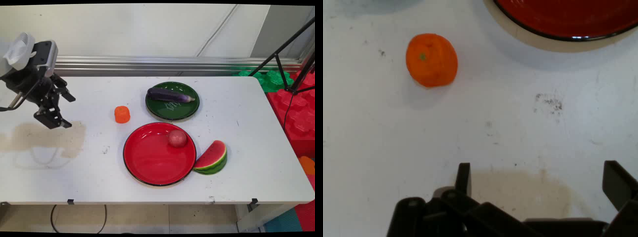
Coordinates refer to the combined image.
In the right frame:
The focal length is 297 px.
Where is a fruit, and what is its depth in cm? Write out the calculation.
Location: (431, 60)
Endpoints: (431, 33), (431, 87)
Size in the image = 87 - 33 = 54 px
Actual size ~ 6.4 cm
Depth = focal length * actual size / size in the image = 297 * 6.4 / 54 = 35.2 cm
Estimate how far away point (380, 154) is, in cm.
40.7
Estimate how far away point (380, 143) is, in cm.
40.8
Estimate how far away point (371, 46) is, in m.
0.419
